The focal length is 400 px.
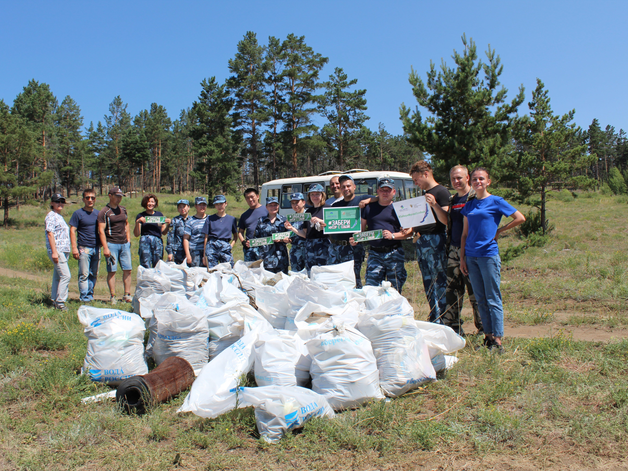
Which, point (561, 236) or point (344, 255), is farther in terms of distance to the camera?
point (561, 236)

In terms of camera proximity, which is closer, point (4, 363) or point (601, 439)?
point (601, 439)

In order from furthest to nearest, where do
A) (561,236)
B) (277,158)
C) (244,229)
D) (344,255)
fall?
(277,158), (561,236), (244,229), (344,255)

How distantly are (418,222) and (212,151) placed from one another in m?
30.9

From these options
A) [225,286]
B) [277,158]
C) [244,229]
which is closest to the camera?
[225,286]

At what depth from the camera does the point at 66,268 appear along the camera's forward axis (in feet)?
19.4

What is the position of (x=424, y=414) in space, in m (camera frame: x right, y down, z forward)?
(0.82, 1.32, 3.00)

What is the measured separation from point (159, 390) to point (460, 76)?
513 inches

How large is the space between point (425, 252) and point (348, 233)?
1.06m

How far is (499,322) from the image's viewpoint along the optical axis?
3.95m

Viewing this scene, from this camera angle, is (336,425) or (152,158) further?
(152,158)

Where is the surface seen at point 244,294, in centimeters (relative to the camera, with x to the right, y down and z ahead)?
(-72, 62, 417)

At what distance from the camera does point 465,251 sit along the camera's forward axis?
4.05 m

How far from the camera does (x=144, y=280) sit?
5.11 metres

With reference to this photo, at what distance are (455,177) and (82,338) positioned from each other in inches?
182

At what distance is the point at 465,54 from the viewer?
43.3ft

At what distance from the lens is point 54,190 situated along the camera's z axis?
52309 mm

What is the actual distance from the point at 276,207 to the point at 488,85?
1052cm

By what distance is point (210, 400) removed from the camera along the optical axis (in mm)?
2944

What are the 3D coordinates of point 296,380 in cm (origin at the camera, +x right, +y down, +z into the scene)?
(-14, 114, 316)

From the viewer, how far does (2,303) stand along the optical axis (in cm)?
634

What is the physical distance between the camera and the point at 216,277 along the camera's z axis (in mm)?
4514

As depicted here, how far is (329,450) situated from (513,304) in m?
5.20
